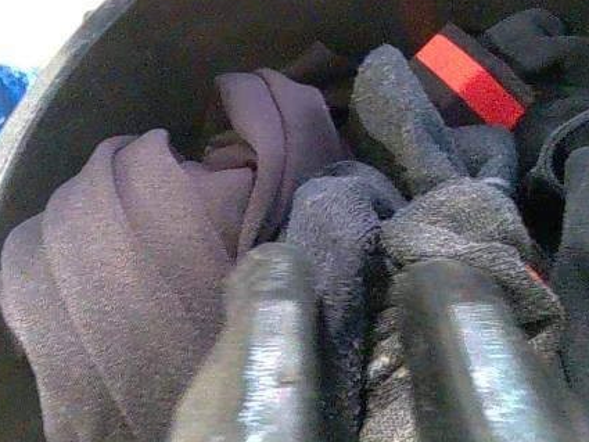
**please estimate depth for pixel [532, 320]
(in millimeters) Answer in a sentence.**
It's roughly 105 millimeters from the lens.

**How far back from the lens is pixel [564, 79] (millimeters)? Answer in a sentence.**
I'd estimate 222 millimeters.

**Looking at this photo, what's the depth of pixel [211, 169] (millimeters)? Tell me briefly.**
Roughly 167 millimeters.

**Is pixel [128, 196] nearer the camera than pixel [546, 329] is?**
No

**i need the depth for pixel [45, 178]
(in millimeters) Answer in a sentence.**
That's 175 millimeters.

**What's the range from the camera to pixel [286, 336] (millimeters)? Answer in a sentence.**
The depth is 69 millimeters.

